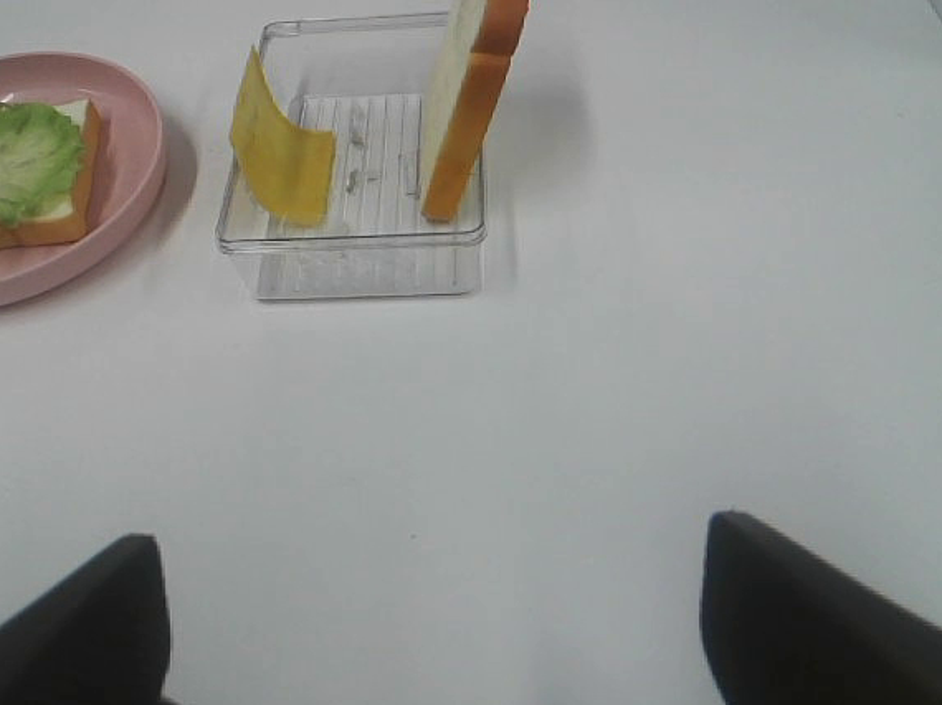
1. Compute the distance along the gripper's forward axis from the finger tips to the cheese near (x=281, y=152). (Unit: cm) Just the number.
39.9
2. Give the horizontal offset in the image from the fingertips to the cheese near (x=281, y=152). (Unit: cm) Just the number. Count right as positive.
-7.4
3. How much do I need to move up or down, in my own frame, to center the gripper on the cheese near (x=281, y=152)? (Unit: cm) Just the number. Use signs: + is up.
1.7
